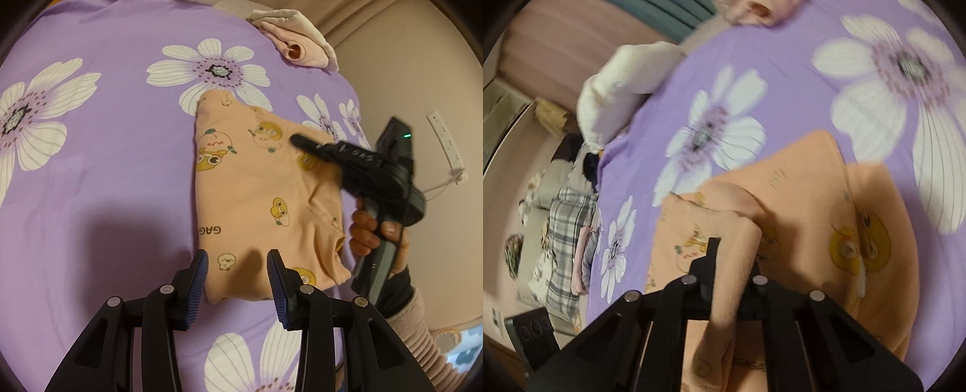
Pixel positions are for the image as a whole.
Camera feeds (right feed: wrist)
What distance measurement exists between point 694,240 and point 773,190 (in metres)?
0.076

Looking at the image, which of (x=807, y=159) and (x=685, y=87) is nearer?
(x=807, y=159)

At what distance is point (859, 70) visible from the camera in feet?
0.352

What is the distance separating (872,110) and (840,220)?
0.310 ft

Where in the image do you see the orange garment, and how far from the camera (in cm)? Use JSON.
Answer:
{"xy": [815, 241], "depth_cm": 9.5}

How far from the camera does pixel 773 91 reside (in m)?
0.188

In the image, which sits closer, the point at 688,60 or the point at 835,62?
the point at 835,62

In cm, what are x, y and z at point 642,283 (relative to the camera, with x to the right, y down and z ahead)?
(-12.0, 12.4, 23.1)

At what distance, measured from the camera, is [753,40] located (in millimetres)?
225

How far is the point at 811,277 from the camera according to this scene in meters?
0.088

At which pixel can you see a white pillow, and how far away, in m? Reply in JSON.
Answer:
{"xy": [619, 90], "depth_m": 0.339}

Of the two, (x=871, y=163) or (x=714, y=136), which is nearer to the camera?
(x=871, y=163)

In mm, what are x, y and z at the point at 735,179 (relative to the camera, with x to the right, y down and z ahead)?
(10, -17, 162)

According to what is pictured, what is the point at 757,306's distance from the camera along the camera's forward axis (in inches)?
2.81

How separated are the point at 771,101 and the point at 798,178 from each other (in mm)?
118

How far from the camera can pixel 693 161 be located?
0.254m

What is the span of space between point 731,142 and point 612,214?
0.444 metres

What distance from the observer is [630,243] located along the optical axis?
12.18 inches

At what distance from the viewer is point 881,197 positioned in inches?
3.04
